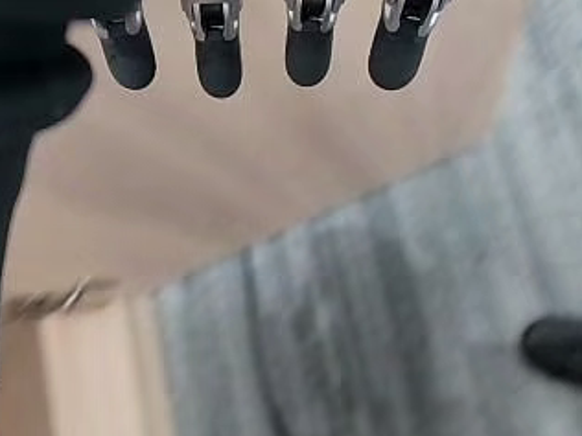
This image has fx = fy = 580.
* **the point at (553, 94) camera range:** 644 mm.
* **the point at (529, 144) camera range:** 643 mm.
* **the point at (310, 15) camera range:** 157 mm.
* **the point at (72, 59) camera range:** 61 mm.
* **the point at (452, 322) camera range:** 635 mm.
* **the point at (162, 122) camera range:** 280 mm.
